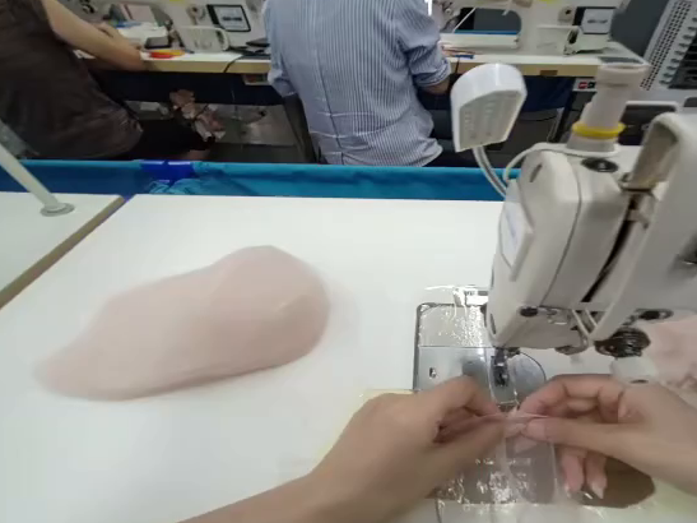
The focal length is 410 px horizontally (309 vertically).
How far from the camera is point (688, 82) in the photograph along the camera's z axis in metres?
1.81

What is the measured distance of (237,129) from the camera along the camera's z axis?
1.66 metres

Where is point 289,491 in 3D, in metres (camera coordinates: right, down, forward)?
(-0.030, 0.153, 0.193)

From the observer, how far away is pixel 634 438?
17.5cm

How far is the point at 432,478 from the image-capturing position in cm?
18.4

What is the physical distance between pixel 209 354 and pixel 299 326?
67 mm

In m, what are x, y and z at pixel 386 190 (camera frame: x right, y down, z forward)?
(0.063, -0.143, 0.657)

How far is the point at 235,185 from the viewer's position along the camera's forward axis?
69.2 cm

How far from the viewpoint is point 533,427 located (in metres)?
0.21

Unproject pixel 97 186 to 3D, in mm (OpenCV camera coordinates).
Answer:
(-361, -138, 693)

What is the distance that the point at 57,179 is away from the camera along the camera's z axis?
2.311 ft

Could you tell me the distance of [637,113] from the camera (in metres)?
0.18

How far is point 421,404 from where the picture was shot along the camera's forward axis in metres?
0.20
